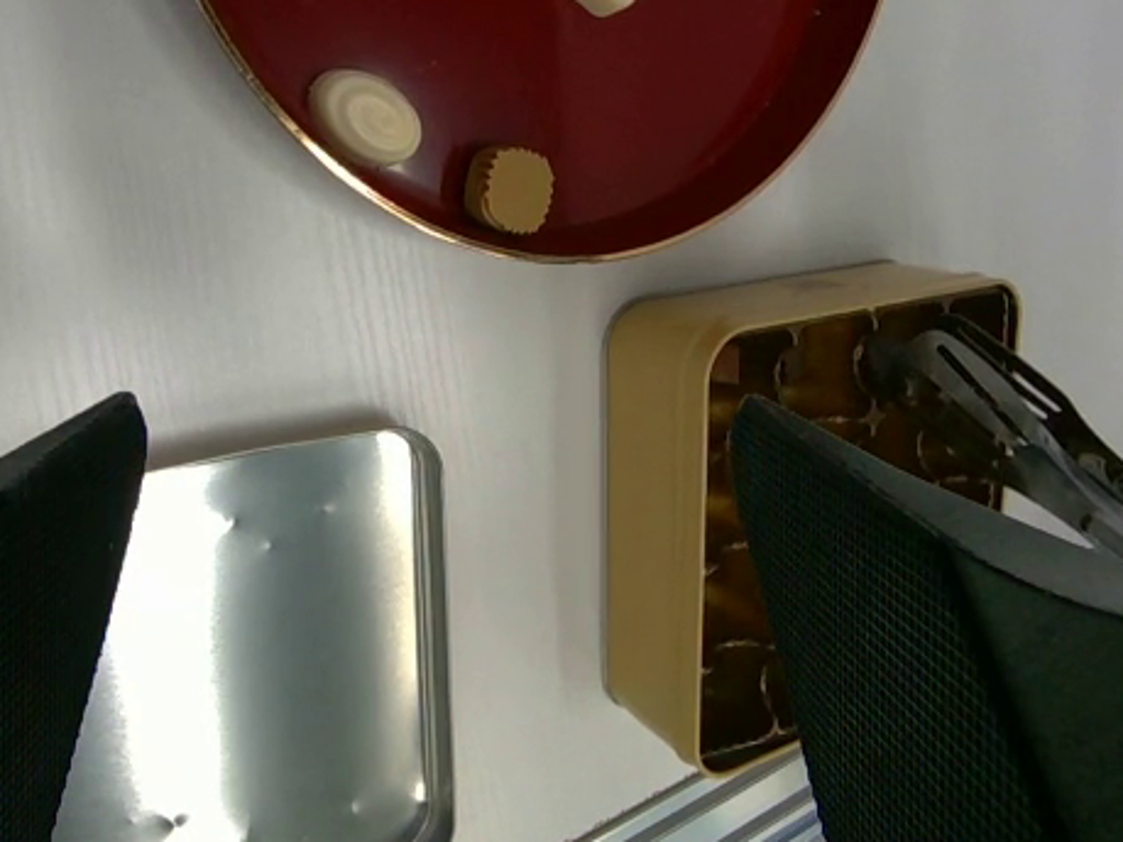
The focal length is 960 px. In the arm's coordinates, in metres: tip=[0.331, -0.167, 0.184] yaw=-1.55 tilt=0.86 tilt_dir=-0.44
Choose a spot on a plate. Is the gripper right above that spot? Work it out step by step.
Plate: at (664, 108)
Spot straight below the gripper: (186, 294)
Error right in the image: about 0.182 m
Error up in the image: about 0.062 m
Image right, in the arm's axes = (cos(yaw), sin(yaw)) = (cos(-1.55), sin(-1.55)) = (0.021, -1.000)
Image up, in the arm's axes = (-sin(yaw), cos(yaw)) = (1.000, 0.021)
Move = error right * image right + error up * image up = 0.182 * (0.021, -1.000) + 0.062 * (1.000, 0.021) = (0.066, -0.181) m
Goal = tip + move = (0.331, -0.167) + (0.066, -0.181) = (0.397, -0.348) m
Distance to move = sqrt(0.066^2 + (-0.181)^2) = 0.193 m
Lined up (within 0.02 m)? 0.193 >= 0.02, so no
